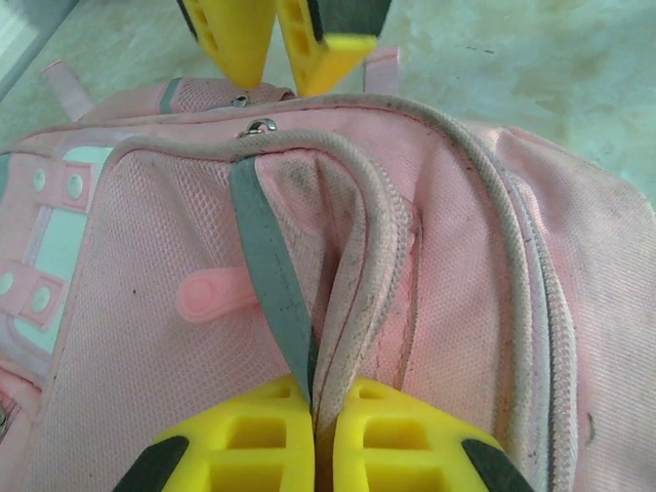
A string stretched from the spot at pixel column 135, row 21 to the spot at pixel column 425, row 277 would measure 0.483 m.
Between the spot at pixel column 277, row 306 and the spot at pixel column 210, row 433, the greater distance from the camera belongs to the spot at pixel column 277, row 306.
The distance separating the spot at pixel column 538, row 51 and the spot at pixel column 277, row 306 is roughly 0.300 m.
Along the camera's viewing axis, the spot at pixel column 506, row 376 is 0.098 m out.
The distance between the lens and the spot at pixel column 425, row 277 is 0.114 m.
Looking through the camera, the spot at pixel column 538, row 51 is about 0.290 m away.
